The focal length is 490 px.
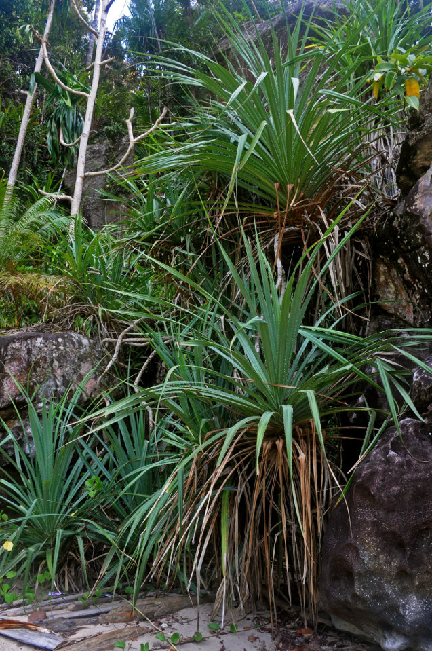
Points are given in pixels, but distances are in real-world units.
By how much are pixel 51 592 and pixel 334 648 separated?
1260 mm

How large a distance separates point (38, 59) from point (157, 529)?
7470mm

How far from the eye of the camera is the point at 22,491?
278 cm

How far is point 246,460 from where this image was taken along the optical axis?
2105mm

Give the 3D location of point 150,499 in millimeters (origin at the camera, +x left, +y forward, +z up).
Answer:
(273, 2056, -727)

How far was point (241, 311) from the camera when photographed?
249cm

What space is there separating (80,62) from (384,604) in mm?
13443

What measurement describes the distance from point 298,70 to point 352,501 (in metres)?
2.19

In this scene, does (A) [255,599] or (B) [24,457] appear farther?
(B) [24,457]

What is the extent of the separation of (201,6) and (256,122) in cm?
1106

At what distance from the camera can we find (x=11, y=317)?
386cm

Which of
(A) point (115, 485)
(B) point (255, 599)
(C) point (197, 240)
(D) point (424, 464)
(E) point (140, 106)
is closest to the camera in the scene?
(D) point (424, 464)

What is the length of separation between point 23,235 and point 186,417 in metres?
2.95

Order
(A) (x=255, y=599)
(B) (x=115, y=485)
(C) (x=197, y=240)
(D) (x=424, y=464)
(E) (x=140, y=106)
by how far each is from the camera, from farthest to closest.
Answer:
1. (E) (x=140, y=106)
2. (C) (x=197, y=240)
3. (B) (x=115, y=485)
4. (A) (x=255, y=599)
5. (D) (x=424, y=464)

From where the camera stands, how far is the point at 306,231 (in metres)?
2.45

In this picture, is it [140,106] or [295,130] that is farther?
[140,106]

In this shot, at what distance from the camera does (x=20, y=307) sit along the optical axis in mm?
3915

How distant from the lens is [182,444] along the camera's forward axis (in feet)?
7.01

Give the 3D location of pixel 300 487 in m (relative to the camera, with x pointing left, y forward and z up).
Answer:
(-0.33, 1.94, -0.64)

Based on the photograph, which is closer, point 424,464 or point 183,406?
point 424,464

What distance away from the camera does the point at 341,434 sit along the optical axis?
7.33 feet

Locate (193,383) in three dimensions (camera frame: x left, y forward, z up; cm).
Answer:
(9, 208, -25)

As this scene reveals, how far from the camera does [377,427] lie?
6.75ft
